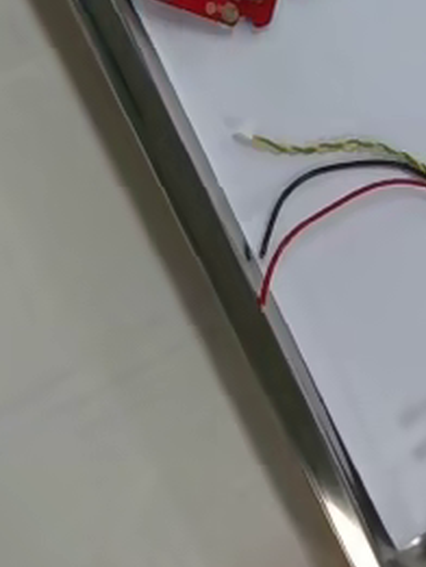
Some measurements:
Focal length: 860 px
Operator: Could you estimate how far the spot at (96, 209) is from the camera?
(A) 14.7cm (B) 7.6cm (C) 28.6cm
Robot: (C)
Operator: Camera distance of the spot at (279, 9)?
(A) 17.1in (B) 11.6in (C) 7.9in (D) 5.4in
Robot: (B)
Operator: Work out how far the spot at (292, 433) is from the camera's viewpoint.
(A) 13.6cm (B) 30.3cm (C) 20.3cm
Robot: (B)
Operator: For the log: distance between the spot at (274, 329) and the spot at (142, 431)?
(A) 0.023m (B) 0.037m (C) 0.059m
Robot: (C)
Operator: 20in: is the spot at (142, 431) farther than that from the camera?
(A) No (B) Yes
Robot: (A)
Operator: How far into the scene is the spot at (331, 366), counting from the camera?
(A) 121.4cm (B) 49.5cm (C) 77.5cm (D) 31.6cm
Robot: (D)
